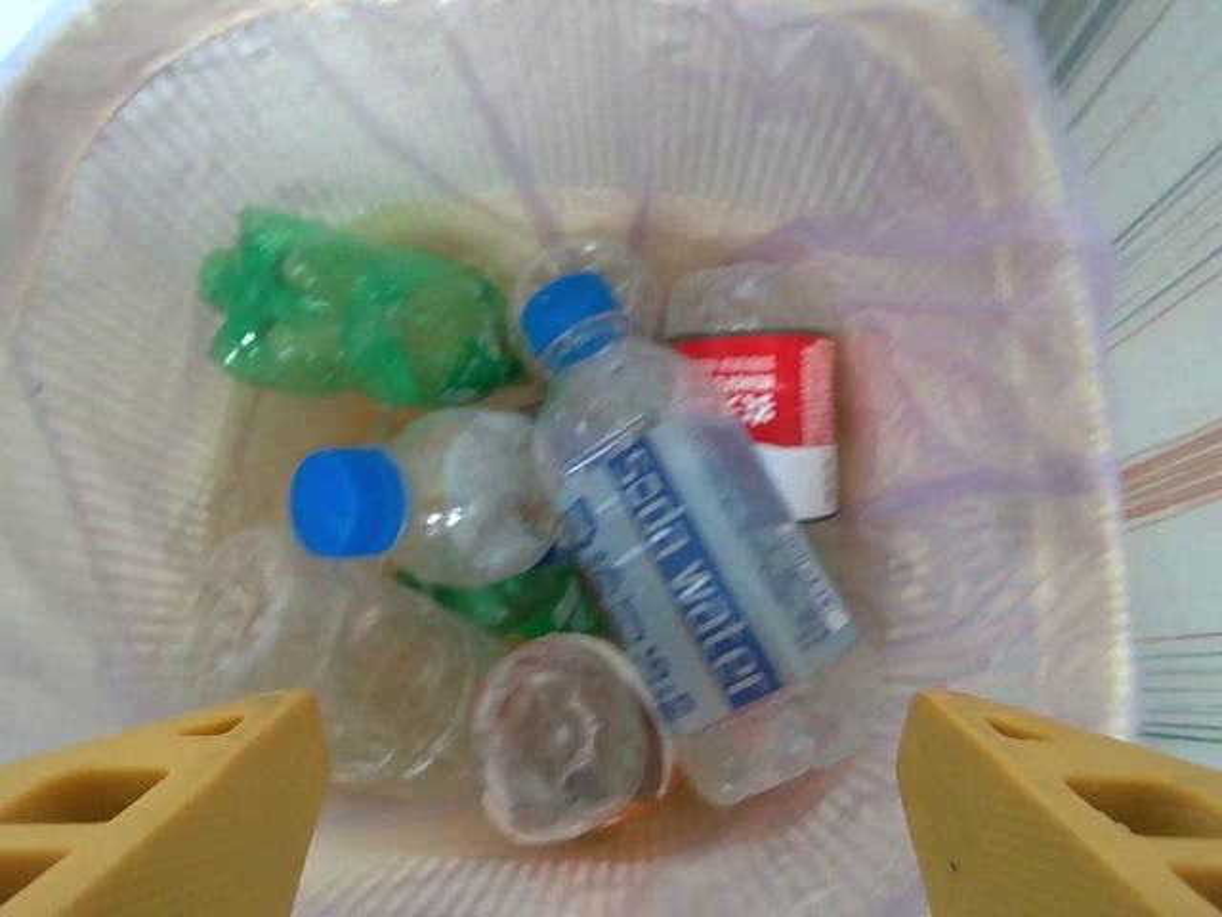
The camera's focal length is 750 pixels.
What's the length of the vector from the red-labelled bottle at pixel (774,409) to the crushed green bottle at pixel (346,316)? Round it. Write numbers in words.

six inches

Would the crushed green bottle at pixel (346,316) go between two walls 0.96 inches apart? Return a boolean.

false

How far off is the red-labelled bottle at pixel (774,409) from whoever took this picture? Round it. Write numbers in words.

nine inches

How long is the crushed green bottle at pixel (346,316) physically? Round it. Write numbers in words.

four inches

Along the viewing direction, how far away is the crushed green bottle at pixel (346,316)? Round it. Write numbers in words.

ten inches

